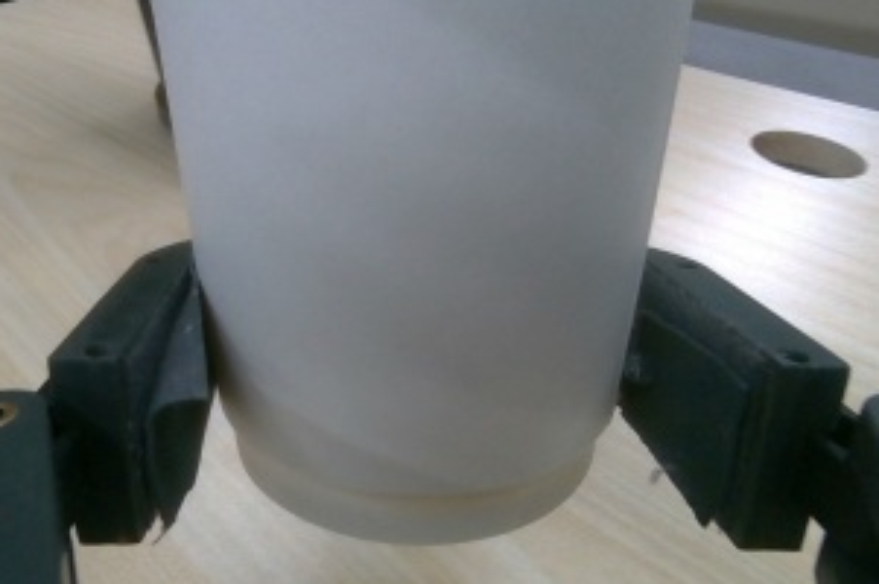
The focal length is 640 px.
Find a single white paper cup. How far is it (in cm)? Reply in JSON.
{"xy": [421, 153], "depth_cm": 5.7}
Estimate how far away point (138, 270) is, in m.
0.084
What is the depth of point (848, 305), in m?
0.218
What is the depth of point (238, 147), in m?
0.063
